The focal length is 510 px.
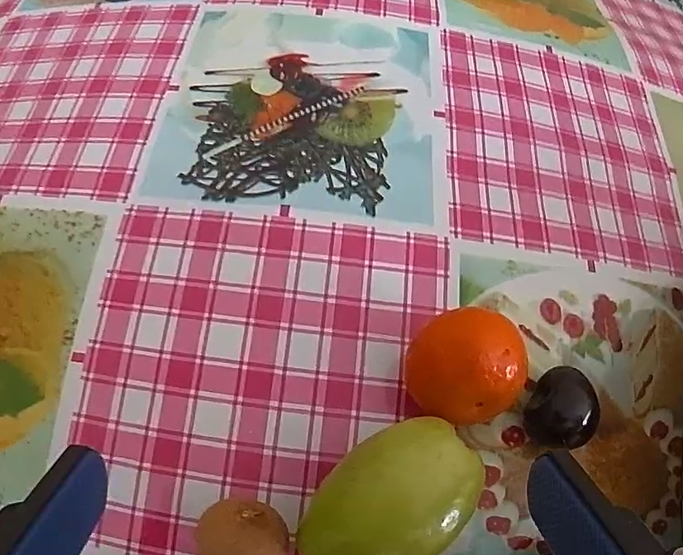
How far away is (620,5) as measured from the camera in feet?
0.944

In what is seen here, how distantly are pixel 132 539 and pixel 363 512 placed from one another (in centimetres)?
7.7

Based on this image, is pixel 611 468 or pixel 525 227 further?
pixel 525 227

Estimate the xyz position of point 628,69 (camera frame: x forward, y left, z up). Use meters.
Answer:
(0.246, -0.169, 0.123)

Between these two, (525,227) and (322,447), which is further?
(525,227)

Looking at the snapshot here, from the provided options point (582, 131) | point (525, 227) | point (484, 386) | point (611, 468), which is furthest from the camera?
point (582, 131)

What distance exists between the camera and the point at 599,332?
7.04 inches

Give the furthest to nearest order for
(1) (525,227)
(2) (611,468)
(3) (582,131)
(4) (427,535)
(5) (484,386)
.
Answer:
(3) (582,131), (1) (525,227), (2) (611,468), (5) (484,386), (4) (427,535)

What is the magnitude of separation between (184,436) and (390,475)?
70 mm

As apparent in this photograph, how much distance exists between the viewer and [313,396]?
0.161 metres

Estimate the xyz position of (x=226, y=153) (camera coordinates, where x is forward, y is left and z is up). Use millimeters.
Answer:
(197, 46, 50)

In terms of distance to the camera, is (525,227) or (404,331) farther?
(525,227)

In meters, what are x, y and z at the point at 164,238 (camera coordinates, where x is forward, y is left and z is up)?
(0.179, 0.065, 0.015)

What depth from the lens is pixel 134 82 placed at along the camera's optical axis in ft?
0.687

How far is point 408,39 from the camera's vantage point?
234 mm

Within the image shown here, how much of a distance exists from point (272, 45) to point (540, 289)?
0.162 m

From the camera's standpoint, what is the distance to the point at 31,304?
0.535 feet

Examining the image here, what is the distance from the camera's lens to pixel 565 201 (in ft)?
0.668

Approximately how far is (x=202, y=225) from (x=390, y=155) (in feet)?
0.263

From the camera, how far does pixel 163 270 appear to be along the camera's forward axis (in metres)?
0.174

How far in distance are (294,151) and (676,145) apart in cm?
20.6

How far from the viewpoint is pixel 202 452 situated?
0.150 m

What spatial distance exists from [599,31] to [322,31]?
0.574 feet
